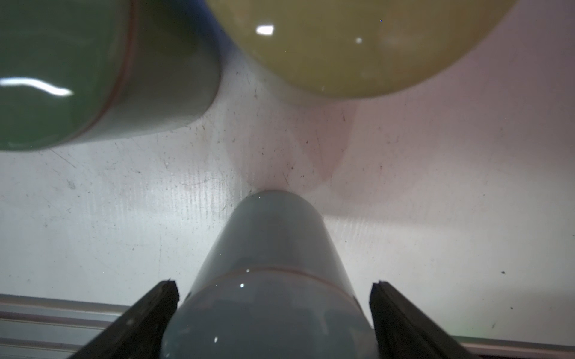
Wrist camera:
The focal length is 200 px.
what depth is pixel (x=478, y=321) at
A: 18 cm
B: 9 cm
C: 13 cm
A

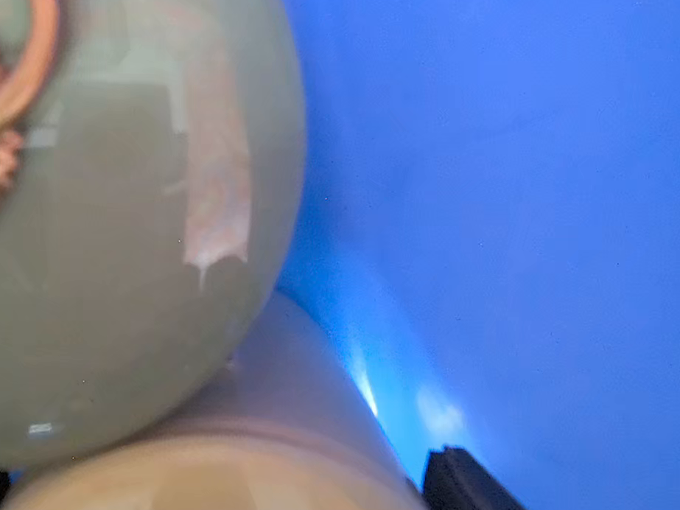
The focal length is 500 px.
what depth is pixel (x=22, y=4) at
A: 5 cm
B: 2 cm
A

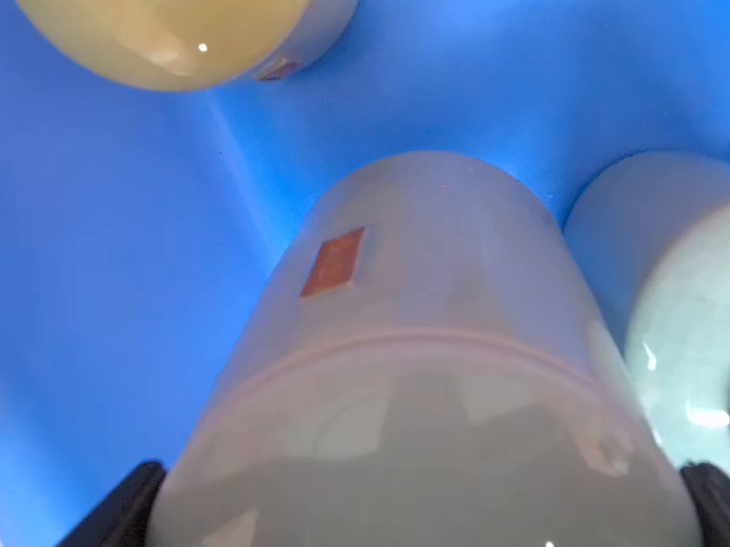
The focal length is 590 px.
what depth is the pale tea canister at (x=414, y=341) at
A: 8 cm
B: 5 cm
A

